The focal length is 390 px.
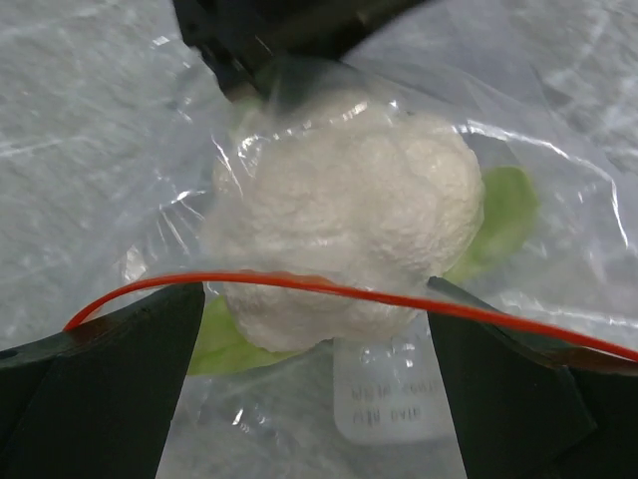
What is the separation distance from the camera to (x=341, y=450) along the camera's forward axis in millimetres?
195

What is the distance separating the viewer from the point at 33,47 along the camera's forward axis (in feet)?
0.711

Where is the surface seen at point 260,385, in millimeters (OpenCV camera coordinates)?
(-33, 75, 198)

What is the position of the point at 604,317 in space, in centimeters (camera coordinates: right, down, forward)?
(15.2, 4.4, 21.2)

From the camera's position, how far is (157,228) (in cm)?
20.6

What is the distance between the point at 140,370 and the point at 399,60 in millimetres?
207

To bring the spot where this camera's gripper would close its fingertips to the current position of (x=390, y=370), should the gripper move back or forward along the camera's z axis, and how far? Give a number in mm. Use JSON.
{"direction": "forward", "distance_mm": 53}

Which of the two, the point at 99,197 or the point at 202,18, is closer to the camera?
the point at 202,18

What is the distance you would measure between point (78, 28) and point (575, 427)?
0.924 ft

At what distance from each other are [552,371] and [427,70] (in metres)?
0.202

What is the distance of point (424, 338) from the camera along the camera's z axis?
0.673 ft

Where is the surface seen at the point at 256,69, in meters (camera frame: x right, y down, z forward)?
(-0.020, -0.049, 0.113)

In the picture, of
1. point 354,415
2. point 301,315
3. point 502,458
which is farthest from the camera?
point 354,415

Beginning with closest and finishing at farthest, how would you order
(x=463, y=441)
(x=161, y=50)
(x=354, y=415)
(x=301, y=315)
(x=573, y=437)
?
(x=573, y=437) < (x=463, y=441) < (x=301, y=315) < (x=354, y=415) < (x=161, y=50)

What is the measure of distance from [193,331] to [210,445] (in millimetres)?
87

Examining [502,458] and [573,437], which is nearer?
[573,437]

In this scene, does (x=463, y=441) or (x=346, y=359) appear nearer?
(x=463, y=441)

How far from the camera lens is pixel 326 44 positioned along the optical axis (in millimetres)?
156

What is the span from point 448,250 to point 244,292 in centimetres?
8.0

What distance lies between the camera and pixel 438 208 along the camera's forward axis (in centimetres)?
14.7

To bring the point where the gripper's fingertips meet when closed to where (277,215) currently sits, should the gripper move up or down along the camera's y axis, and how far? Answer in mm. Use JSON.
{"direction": "up", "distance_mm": 27}

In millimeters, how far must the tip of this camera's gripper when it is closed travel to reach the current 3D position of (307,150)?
53

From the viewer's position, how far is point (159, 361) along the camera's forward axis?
4.45 inches

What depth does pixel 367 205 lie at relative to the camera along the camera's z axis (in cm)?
14.6

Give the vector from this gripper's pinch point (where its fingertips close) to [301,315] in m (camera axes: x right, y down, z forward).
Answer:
(-0.004, 0.012, 0.001)

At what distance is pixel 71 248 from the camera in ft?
0.664

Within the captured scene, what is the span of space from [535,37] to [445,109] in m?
0.076
